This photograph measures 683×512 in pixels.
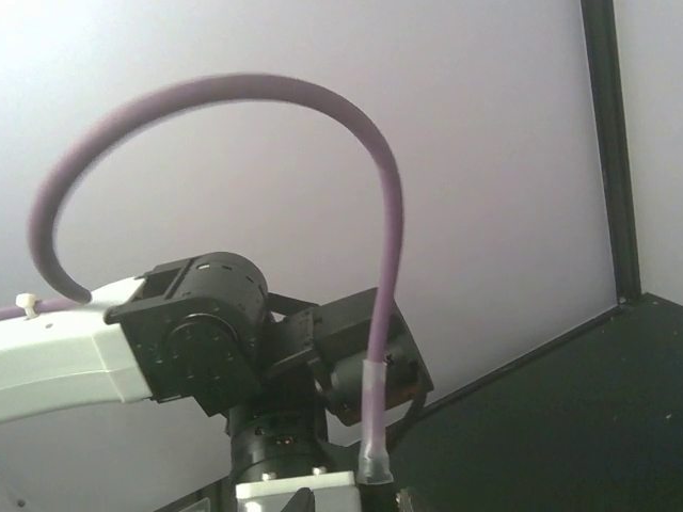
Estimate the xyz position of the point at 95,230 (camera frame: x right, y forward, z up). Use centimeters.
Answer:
(-29.3, 55.4, 3.0)

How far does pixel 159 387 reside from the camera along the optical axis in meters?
0.232

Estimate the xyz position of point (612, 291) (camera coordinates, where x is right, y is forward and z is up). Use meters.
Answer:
(0.483, 0.809, -0.064)

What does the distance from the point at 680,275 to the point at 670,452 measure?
0.322 meters

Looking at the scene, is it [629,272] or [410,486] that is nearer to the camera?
[410,486]

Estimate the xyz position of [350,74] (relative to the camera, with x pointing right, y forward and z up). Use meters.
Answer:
(0.012, 0.584, 0.230)

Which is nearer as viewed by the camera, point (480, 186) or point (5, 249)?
point (5, 249)

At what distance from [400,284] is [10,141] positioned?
507 millimetres

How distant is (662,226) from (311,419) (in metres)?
0.710

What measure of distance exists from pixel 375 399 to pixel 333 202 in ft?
1.399

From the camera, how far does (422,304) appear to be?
2.285 ft

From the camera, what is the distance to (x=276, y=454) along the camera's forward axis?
0.216m

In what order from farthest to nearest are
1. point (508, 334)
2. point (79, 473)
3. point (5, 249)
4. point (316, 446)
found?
point (508, 334)
point (79, 473)
point (5, 249)
point (316, 446)

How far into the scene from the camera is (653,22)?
59.4 cm

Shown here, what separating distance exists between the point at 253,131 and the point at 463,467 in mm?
498

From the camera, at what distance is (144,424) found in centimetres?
65.1

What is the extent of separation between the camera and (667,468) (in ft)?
1.612

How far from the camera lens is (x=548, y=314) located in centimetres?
77.4

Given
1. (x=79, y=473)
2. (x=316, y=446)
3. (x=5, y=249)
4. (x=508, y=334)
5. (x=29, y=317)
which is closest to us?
(x=316, y=446)

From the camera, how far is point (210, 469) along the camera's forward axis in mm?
703

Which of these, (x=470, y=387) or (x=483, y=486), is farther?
(x=470, y=387)

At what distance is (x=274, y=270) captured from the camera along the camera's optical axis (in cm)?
62.8

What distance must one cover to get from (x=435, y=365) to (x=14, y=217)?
60.1 cm
